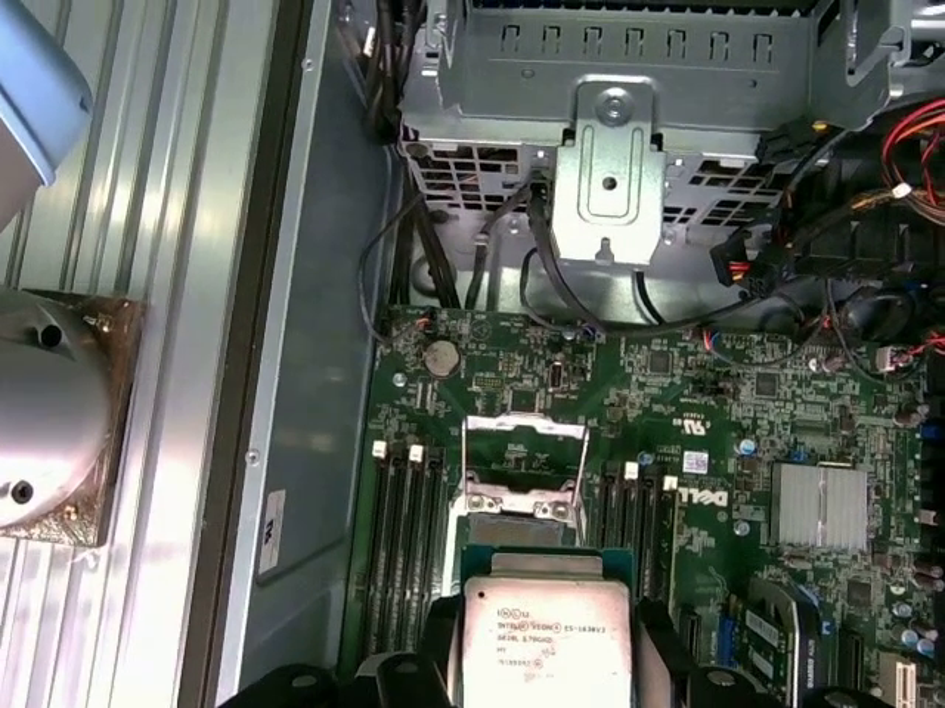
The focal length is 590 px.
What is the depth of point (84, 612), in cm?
35.9
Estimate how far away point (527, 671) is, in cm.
14.6
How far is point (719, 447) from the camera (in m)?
0.320
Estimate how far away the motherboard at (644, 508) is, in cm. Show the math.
Physical size ≈ 30.5 cm
Edge pixels: (358, 491), (922, 525)
Size in the image = √((922 - 358)² + (525 - 491)²) = 565 px
Distance from the camera = focal length × physical size / size in the image = 590 × 30.5 / 565 = 31.8 cm
